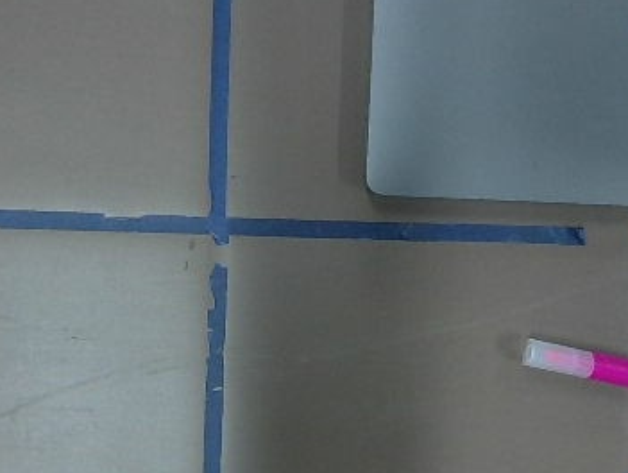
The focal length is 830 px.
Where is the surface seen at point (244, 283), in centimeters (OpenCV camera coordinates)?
(-3.9, 2.7, 46.4)

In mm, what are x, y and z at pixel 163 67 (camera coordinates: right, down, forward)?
(-83, -93, 455)

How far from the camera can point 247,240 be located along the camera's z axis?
463 millimetres

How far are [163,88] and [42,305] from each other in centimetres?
13.8

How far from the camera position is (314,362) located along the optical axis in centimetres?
46.9

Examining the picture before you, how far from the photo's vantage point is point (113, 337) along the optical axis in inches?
18.14

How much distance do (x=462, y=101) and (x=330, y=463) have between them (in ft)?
0.71

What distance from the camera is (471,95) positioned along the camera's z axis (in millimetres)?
459

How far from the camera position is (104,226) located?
1.499 feet

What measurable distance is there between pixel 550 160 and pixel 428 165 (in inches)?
2.65

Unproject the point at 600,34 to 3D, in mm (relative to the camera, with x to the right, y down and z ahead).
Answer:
(156, -110, 462)

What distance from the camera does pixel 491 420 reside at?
478mm

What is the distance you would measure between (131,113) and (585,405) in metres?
0.31

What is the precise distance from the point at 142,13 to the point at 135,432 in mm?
233

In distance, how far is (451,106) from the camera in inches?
18.04

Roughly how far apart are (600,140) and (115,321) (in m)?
0.29

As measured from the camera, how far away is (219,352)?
0.47 m

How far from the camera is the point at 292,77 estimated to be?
0.46 metres
